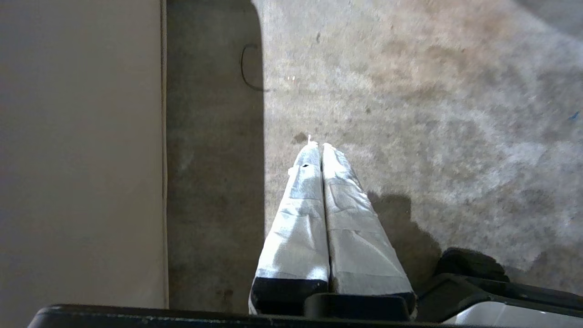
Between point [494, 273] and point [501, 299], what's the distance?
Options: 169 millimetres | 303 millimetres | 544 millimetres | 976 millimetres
169 millimetres
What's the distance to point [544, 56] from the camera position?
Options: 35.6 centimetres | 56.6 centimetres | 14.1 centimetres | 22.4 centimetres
56.6 centimetres
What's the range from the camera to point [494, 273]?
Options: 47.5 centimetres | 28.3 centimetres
47.5 centimetres
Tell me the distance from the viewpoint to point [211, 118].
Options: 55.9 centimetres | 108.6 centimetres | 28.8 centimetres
55.9 centimetres
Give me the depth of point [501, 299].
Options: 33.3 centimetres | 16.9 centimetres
33.3 centimetres
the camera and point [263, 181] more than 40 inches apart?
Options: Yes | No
No
